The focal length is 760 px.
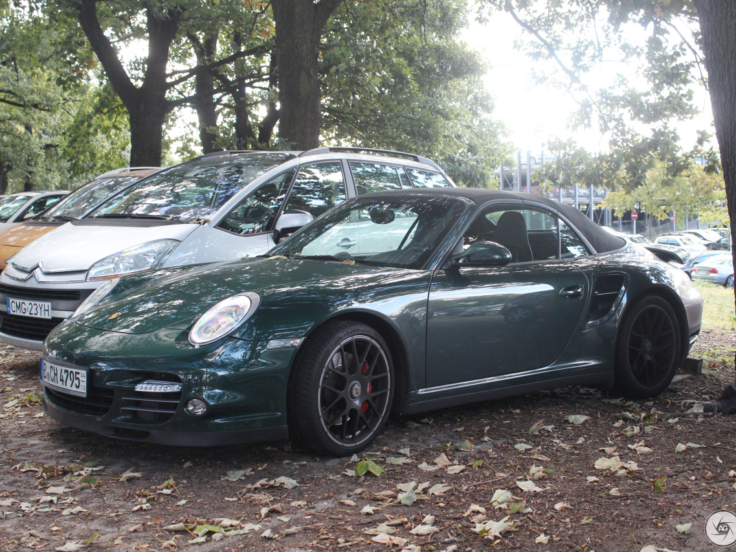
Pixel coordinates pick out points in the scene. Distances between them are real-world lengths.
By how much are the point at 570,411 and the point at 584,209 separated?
64.8m

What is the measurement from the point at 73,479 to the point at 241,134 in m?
18.1

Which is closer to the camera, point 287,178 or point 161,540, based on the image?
point 161,540

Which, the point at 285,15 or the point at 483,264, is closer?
the point at 483,264

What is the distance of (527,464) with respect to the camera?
13.2 feet

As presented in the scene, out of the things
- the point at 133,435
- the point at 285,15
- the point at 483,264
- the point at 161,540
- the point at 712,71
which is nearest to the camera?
the point at 161,540

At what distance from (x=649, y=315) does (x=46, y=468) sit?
4.06 meters

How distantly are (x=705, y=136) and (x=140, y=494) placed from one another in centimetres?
981

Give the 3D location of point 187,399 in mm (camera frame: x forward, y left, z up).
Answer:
(3662, 860, -589)

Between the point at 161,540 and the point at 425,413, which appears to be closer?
the point at 161,540

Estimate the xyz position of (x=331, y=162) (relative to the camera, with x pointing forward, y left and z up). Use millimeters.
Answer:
(7428, 351, 1106)

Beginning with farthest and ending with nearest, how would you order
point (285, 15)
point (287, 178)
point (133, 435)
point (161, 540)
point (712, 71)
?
point (285, 15) > point (287, 178) > point (712, 71) > point (133, 435) > point (161, 540)

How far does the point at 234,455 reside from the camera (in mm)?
4147

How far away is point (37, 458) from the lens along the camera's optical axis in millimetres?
4113

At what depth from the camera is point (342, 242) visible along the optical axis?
499cm

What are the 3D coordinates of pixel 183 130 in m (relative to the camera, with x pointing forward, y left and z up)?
(26.61, 6.38, 5.04)

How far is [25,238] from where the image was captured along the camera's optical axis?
28.4ft

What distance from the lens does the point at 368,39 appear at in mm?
17192

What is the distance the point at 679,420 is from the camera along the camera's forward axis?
4950mm

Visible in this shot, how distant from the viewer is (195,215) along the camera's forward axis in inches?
263

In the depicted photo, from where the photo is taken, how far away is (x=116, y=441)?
4355 millimetres

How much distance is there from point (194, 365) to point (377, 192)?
2.20 metres

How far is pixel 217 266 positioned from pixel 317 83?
7.03 m
